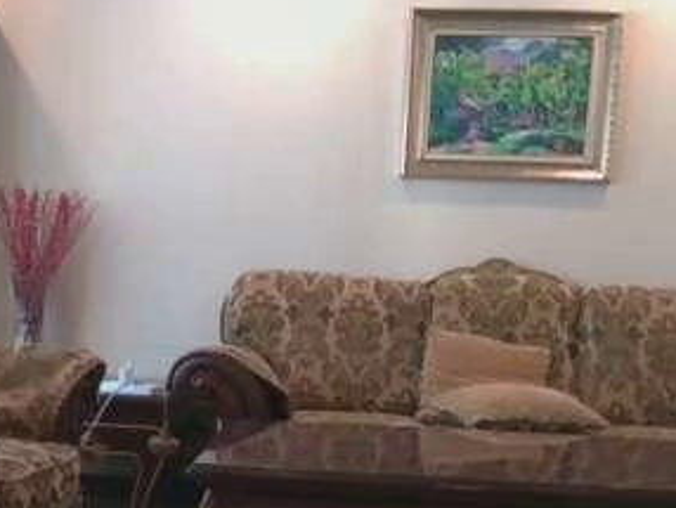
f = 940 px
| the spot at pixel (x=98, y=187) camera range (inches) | 150.9 |
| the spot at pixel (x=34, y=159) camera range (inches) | 151.0 |
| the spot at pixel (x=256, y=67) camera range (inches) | 153.2 |
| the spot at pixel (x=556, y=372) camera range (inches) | 138.0 |
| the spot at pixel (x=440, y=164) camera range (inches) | 152.5 |
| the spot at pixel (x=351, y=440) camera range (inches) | 81.8 |
